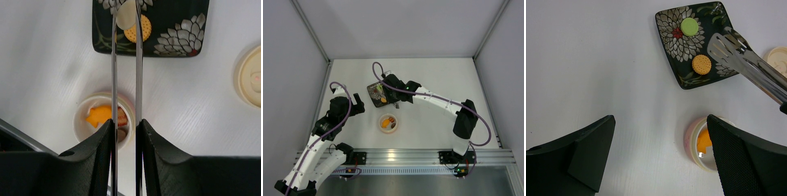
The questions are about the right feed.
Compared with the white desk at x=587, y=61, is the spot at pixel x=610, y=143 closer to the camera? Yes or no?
yes
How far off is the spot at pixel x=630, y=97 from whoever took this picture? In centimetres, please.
34.5
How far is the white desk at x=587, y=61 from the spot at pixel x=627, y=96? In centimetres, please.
11.2
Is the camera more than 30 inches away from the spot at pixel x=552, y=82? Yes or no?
no
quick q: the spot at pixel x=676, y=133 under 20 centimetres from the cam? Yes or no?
no
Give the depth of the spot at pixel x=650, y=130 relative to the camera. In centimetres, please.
34.5
